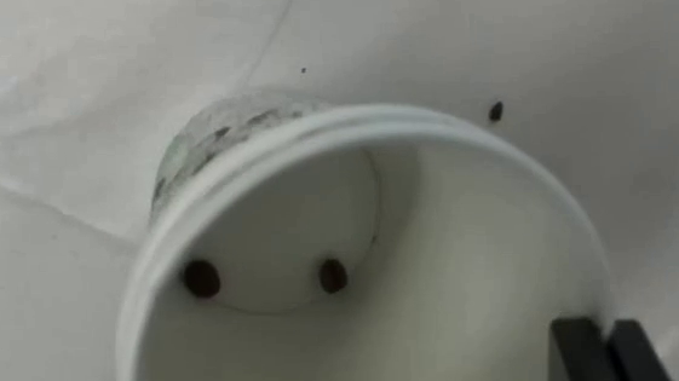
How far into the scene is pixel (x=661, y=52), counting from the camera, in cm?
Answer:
29.1 cm
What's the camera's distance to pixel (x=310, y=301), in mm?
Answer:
271 mm
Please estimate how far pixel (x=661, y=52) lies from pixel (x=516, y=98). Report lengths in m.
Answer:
0.055 m
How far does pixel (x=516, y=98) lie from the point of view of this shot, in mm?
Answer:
281 mm
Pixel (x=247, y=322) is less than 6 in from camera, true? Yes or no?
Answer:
no
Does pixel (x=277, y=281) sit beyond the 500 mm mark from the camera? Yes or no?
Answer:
no
